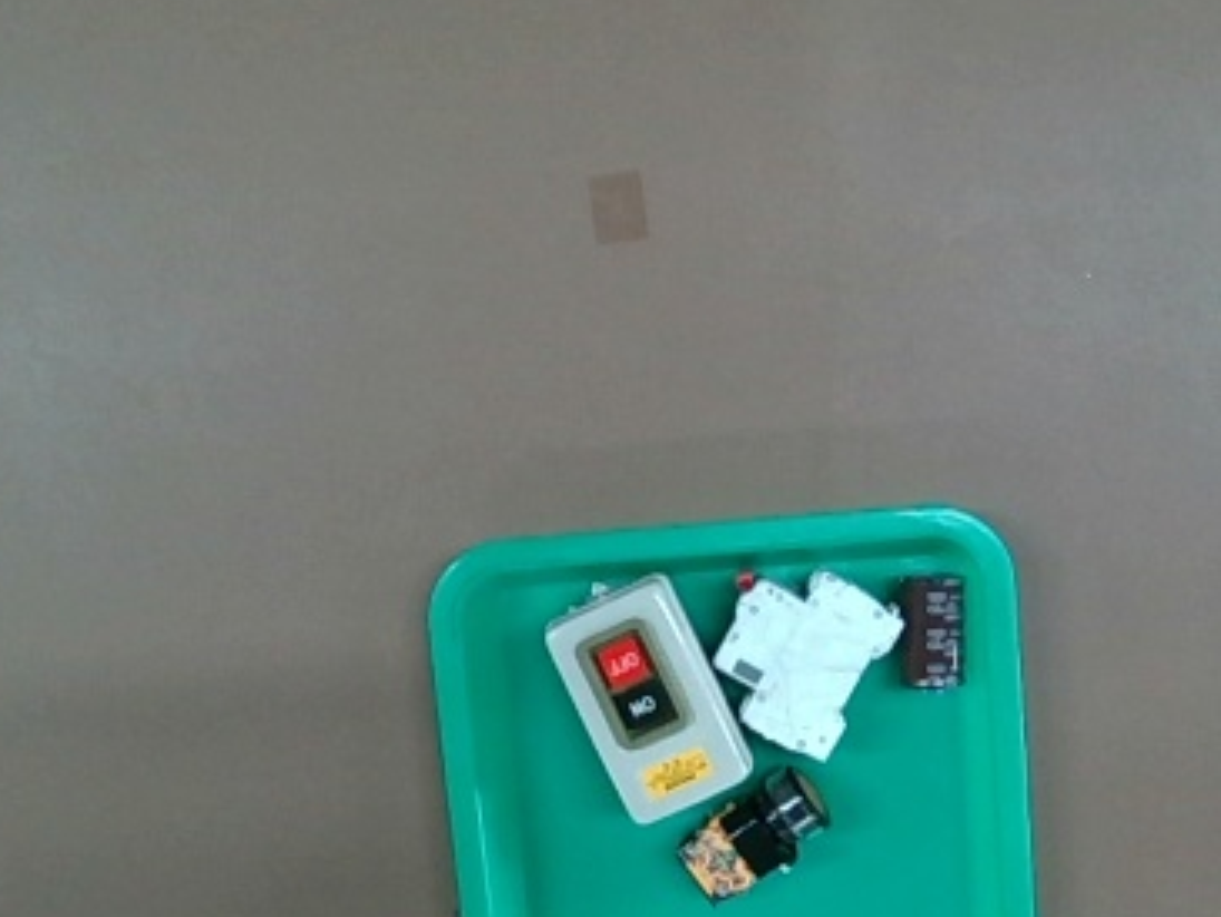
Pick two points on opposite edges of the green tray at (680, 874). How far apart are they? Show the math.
Real size ≈ 26.2 cm
Endpoints: (461, 892), (1028, 846)
Apparent size = √((1028 − 461)² + (892 − 846)²) = 569 px
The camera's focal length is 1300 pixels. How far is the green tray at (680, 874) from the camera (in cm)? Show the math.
Distance from the camera = focal length × real size / apparent size = 1300 × 26.2 / 569 = 59.9 cm
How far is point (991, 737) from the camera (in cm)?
60.2
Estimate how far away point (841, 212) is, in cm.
58.5
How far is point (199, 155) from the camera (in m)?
0.578
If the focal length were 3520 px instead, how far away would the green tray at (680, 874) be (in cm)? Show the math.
Distance from the camera = focal length × real size / apparent size = 3520 × 26.2 / 569 = 162.1 cm
